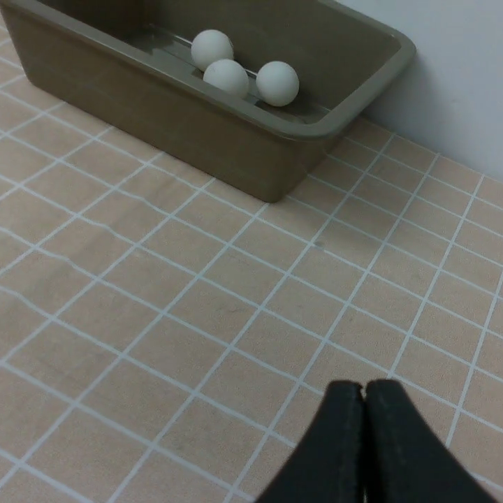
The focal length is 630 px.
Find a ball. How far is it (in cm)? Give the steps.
Position in the image: (277, 77)
Edge pixels: (267, 62), (288, 103)
Apparent span = √((288 - 267)² + (103 - 62)²) = 46 px
Real span ≈ 4.0 cm
Depth = focal length × real span / apparent span = 630 × 4.0 / 46 = 54.8 cm
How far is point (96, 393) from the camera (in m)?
0.350
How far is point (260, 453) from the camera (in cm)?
34.8
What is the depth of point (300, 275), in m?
0.452
